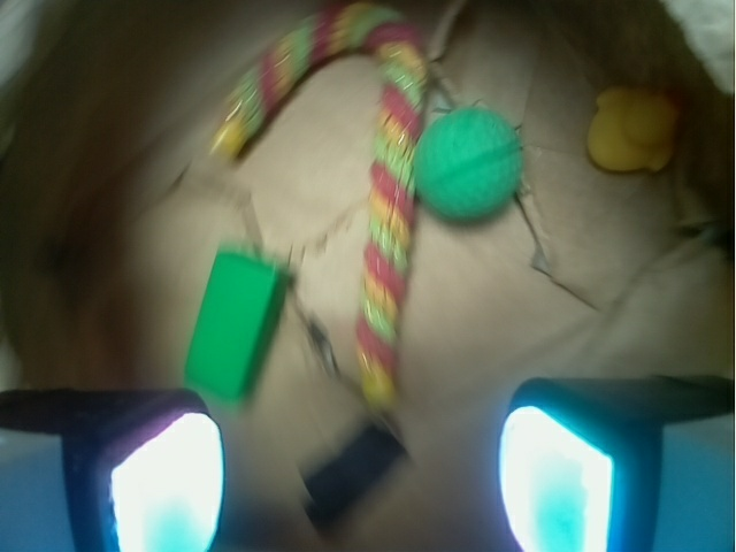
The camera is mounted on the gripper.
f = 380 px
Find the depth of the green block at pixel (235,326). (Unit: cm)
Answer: 16.5 cm
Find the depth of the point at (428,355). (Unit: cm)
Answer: 16.2 cm
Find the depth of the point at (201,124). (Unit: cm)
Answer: 16.8 cm
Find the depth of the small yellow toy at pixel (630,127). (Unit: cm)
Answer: 13.3 cm
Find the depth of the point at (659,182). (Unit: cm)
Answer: 13.9 cm
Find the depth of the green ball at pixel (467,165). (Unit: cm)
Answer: 12.6 cm
